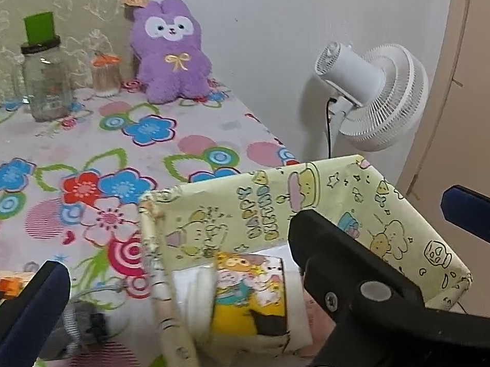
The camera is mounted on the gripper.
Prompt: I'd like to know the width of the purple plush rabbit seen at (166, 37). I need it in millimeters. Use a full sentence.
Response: For the purple plush rabbit seen at (166, 37), the width is 117 millimetres.

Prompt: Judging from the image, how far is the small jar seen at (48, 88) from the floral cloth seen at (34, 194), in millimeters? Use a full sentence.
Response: A straight line from the small jar seen at (48, 88) to the floral cloth seen at (34, 194) would be 209 millimetres long.

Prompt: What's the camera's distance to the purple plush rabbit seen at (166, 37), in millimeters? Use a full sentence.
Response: In this image, the depth of the purple plush rabbit seen at (166, 37) is roughly 532 millimetres.

